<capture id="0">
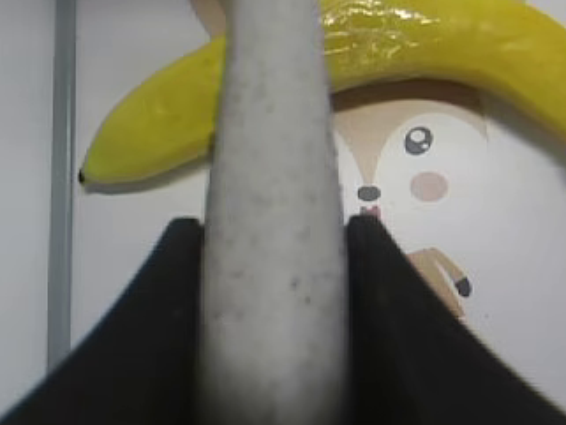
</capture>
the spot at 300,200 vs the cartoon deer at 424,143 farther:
The cartoon deer at 424,143.
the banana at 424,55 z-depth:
0.289m.
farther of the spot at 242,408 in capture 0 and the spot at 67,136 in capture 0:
The spot at 67,136 in capture 0.
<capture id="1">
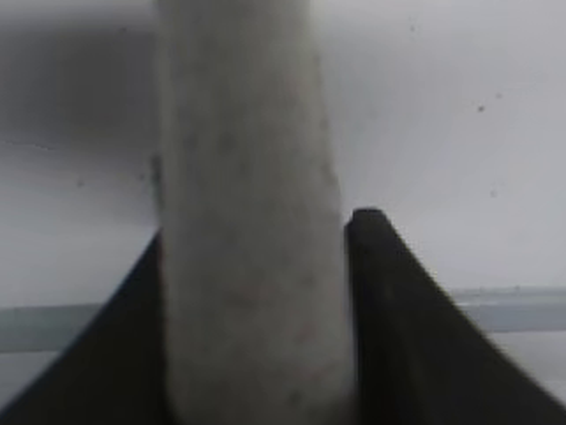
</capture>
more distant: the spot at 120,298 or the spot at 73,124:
The spot at 73,124.
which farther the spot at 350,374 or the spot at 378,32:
The spot at 378,32.
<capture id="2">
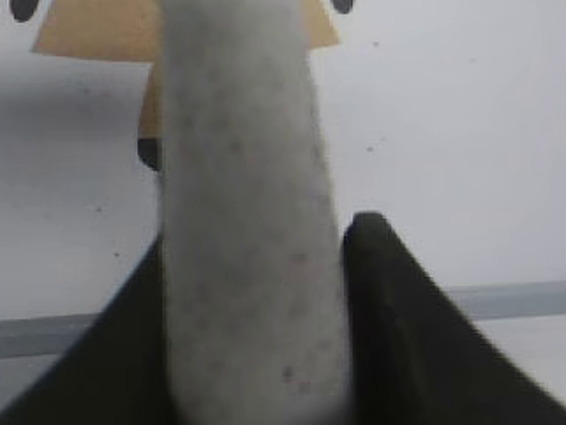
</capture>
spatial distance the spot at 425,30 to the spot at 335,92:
0.023m.
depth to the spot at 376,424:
0.097m.
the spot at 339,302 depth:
0.098m.
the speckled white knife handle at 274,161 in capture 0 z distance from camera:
0.104m.
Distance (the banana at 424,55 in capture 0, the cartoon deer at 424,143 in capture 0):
0.039m.
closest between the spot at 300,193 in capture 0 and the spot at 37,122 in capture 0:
The spot at 300,193 in capture 0.
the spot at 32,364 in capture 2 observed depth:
0.200m.
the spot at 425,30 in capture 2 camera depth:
0.178m.
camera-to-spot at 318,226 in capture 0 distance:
0.102m.
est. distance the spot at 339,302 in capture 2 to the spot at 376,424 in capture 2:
0.013m.
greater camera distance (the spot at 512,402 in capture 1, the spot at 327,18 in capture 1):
The spot at 327,18 in capture 1.
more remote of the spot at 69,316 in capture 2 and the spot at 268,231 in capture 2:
The spot at 69,316 in capture 2.
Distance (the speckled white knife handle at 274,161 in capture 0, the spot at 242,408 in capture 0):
0.029m.
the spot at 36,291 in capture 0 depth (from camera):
0.318m.
